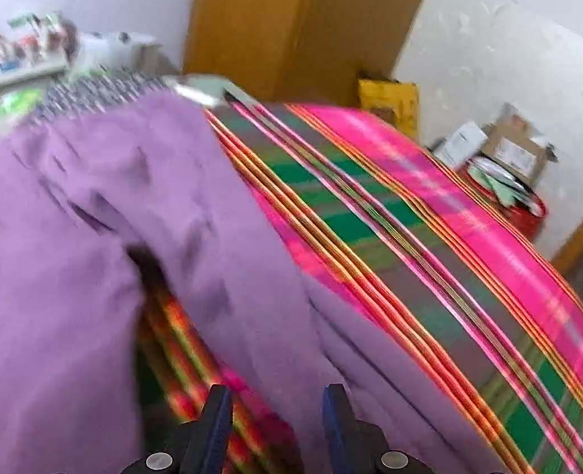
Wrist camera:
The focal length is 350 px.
Looking at this photo, what's the depth of pixel 386,358? Measure in cm. Number only. 16.9
Which one is farther, camera-wise: pixel 369,470 or pixel 106,268? pixel 106,268
What's the depth of pixel 78,188 in this frame? Measure in cm. Number only. 22.1
Is it pixel 377,374 or pixel 435,362 that's closer to the camera? pixel 377,374
How far from the camera would you say pixel 110,236 is? Measure in cm. Number only. 19.5
Quick check: how far is pixel 106,268 from pixel 377,374? Measure in cm. Number only. 15.6
